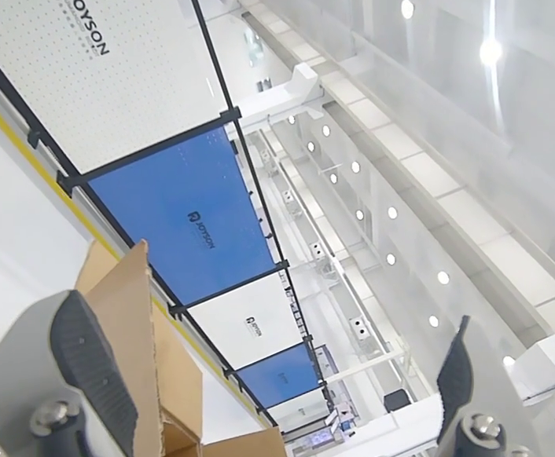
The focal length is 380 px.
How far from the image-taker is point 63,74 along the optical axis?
6.822 feet

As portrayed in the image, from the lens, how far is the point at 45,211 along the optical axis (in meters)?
2.027

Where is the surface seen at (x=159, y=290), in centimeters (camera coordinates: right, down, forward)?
(-103.1, 52.8, 323.0)

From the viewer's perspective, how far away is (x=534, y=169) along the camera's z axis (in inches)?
311.15

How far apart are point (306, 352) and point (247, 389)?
0.977 m

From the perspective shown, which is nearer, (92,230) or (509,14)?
(92,230)

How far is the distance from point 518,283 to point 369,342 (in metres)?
3.690

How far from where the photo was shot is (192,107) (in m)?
2.389

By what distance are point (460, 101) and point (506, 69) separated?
1254 mm

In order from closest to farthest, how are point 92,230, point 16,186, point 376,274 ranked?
point 16,186, point 92,230, point 376,274

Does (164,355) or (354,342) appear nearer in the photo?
(164,355)

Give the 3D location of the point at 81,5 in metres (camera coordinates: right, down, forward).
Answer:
(-0.933, -1.056, 1.929)

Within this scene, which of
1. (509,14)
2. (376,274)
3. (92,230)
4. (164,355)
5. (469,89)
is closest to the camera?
(164,355)

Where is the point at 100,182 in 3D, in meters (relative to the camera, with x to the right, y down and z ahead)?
(-1.149, -0.300, 2.497)

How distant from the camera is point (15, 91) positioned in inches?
80.71

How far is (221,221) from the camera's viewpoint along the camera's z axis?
9.721ft

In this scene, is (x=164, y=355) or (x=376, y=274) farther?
(x=376, y=274)

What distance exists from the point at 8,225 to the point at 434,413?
7598 millimetres

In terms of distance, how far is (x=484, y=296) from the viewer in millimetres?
8298

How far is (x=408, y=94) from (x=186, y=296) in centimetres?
897.8

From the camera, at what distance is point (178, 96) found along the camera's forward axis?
2.330 metres

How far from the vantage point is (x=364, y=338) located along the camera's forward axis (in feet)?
31.428

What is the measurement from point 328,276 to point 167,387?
1021.4 centimetres
